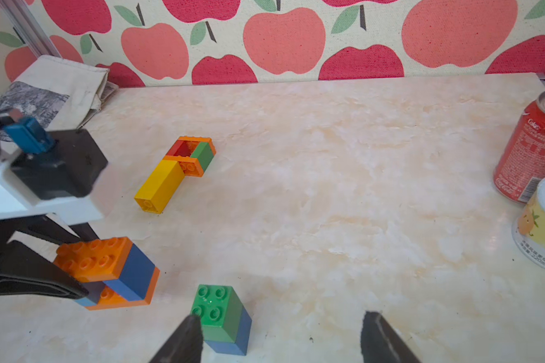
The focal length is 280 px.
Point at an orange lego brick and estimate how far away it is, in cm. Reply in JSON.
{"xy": [94, 261], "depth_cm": 22.3}
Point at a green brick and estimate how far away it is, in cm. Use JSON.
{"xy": [217, 304], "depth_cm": 23.8}
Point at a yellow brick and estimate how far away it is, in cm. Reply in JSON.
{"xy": [165, 178], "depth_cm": 42.4}
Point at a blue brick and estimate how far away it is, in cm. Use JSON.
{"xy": [132, 283], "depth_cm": 23.7}
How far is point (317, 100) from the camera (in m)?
0.565
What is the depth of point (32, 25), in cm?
69.3
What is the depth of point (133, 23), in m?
0.644
